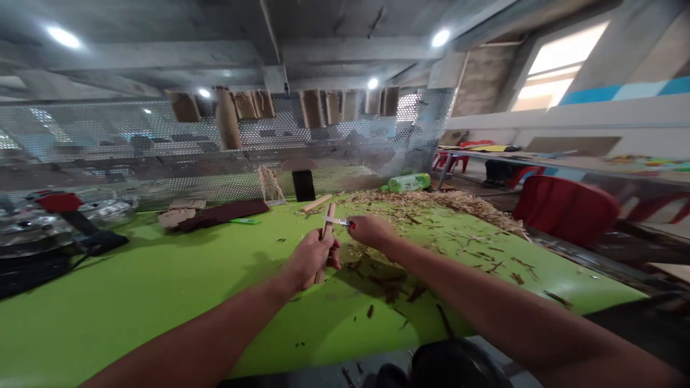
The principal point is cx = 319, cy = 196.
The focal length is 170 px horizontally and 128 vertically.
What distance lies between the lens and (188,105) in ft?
1.649

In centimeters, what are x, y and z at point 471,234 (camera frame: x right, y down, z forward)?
(39.5, 13.0, 44.6)

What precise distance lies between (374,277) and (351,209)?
33.4 centimetres

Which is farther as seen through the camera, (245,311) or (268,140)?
(268,140)

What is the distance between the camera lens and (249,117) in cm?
55.7

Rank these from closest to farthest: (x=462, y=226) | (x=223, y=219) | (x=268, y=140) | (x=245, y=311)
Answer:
(x=245, y=311) → (x=462, y=226) → (x=223, y=219) → (x=268, y=140)

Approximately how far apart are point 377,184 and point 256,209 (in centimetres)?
59.1

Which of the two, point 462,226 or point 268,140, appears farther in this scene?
point 268,140

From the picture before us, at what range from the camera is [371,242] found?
0.340 metres

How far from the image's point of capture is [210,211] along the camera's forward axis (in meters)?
0.672

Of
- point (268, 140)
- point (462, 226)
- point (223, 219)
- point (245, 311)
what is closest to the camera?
point (245, 311)

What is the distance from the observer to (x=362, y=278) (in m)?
0.336

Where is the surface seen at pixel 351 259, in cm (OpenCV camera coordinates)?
(7.2, 18.8, 38.7)

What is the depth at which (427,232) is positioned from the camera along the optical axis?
1.537 ft

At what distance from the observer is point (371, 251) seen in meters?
0.408

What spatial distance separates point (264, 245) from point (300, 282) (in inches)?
9.14

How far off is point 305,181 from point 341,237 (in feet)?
1.174

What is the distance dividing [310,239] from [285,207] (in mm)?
388

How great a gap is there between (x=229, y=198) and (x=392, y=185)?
74.1cm

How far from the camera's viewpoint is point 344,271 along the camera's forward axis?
357mm

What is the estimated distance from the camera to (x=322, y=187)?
0.873 m

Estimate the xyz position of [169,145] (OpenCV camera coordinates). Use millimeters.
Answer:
(-2205, -995, 2487)
